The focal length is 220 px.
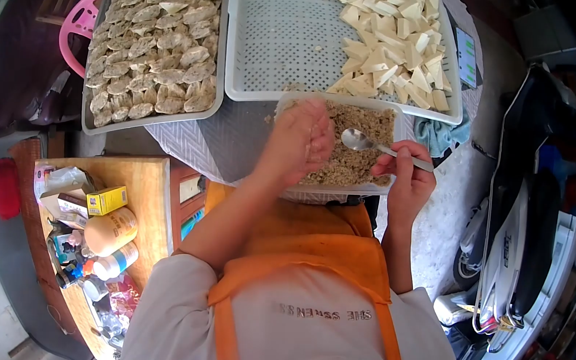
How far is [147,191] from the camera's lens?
52.9 centimetres

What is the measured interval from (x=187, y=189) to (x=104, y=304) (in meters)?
0.585

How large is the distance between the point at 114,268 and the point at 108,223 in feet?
0.430

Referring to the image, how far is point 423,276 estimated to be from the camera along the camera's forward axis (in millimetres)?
1231

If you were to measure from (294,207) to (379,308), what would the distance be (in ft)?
0.848

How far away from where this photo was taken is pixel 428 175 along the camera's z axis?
0.797 ft

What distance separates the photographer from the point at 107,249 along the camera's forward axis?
15.96 inches

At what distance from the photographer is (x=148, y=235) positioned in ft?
1.802

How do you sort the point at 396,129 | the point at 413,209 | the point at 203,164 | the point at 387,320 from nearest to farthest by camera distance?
the point at 387,320
the point at 413,209
the point at 396,129
the point at 203,164

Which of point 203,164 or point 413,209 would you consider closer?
point 413,209

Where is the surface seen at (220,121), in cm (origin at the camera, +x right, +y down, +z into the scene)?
(-12.0, -10.7, 38.2)

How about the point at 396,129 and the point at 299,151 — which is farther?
the point at 396,129

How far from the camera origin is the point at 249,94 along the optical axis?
34.2 centimetres

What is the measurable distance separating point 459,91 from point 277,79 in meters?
0.380

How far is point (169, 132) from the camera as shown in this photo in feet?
1.240

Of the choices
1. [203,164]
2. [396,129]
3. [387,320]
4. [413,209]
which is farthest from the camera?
[203,164]

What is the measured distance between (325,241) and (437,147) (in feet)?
1.044

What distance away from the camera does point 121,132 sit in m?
1.086

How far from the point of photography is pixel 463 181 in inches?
44.12

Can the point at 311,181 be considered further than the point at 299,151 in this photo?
Yes

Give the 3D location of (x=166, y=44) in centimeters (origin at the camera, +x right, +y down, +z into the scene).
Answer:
(-20.5, -24.4, 29.8)

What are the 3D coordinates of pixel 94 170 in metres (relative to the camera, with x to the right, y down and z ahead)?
(-0.615, -0.043, 0.517)

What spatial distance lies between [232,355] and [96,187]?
0.589m
